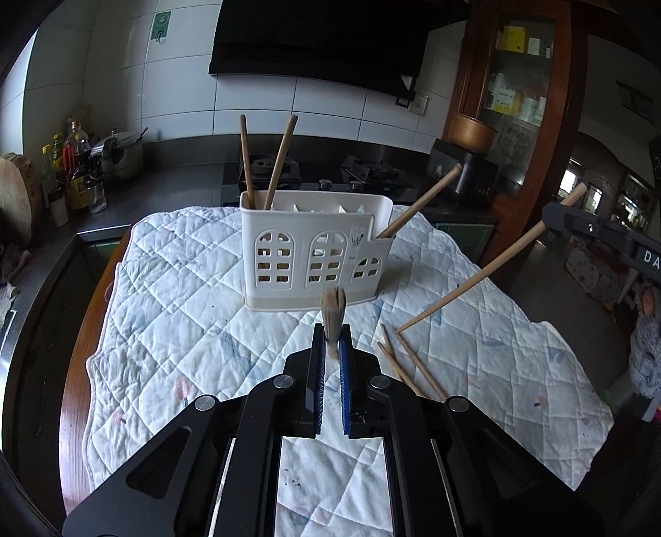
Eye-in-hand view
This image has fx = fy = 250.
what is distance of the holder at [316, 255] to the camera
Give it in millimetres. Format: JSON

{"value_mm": 292}

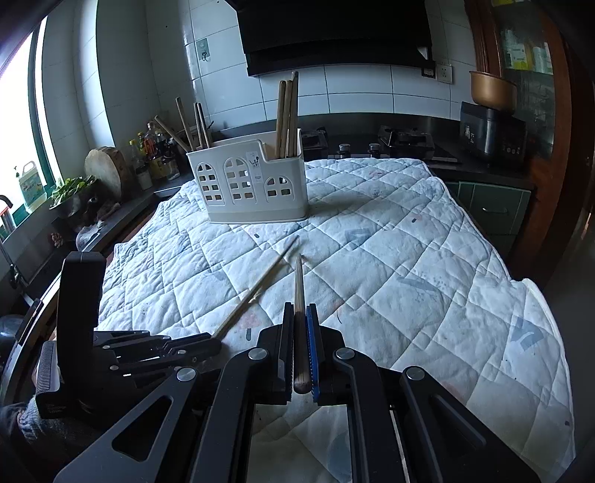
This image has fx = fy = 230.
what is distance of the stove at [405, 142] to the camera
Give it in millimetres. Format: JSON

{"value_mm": 741}

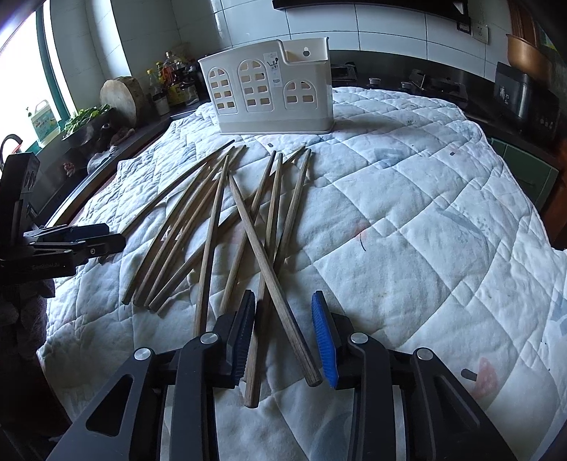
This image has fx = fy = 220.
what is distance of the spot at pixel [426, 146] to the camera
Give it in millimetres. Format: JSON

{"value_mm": 241}

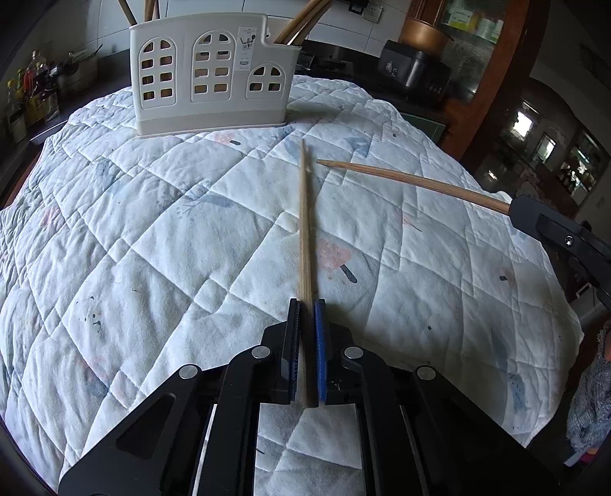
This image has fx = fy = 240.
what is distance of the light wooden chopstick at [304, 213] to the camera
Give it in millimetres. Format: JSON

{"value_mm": 169}

